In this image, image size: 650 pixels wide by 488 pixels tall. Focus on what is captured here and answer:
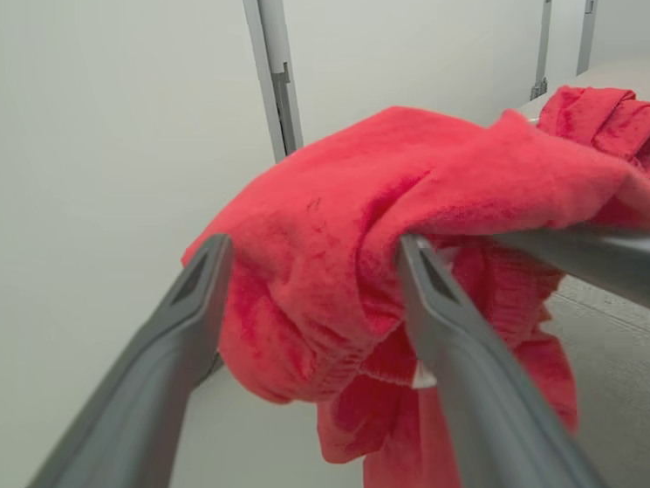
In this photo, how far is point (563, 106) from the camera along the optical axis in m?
0.436

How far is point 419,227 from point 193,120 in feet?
1.927

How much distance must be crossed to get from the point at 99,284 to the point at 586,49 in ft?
4.696

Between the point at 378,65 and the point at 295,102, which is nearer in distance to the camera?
the point at 295,102

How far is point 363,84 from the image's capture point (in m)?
0.861

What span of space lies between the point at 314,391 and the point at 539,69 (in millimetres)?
1628

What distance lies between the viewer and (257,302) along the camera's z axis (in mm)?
134

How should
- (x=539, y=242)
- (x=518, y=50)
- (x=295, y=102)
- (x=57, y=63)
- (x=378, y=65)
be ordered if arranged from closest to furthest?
(x=539, y=242) < (x=57, y=63) < (x=295, y=102) < (x=378, y=65) < (x=518, y=50)

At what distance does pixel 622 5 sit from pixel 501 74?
357mm

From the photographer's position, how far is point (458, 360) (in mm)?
71

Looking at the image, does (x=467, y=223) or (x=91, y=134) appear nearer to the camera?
(x=467, y=223)

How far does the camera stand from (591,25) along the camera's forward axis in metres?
1.194

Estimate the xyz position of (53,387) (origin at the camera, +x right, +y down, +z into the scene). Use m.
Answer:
(-0.377, 0.199, 0.599)

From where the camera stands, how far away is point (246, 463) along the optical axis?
0.679 metres

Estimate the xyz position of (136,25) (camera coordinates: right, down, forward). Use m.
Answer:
(-0.241, -0.280, 0.525)

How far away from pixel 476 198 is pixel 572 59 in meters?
1.504

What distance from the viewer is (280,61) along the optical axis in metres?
0.705

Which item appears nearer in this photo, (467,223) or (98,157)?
(467,223)

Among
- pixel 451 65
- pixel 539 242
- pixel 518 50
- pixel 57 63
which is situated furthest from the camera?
pixel 518 50

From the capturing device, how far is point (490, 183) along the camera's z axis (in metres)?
0.108

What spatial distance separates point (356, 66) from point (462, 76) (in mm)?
429

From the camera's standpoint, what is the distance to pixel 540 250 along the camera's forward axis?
0.132 metres

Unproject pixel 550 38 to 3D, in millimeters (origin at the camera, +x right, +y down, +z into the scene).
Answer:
(729, -659, 1313)
